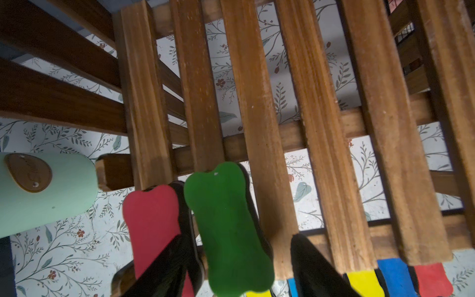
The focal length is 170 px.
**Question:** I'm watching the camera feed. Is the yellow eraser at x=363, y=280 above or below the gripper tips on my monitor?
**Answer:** Below.

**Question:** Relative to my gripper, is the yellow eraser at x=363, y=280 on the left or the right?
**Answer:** Right.

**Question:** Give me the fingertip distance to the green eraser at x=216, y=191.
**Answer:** 3.0 cm.

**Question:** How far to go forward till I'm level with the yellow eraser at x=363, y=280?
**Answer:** 5.6 cm.

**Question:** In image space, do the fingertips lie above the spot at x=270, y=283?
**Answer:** Yes.

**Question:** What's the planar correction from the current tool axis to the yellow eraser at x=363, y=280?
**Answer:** Right by 16.2 cm; down by 15.0 cm.

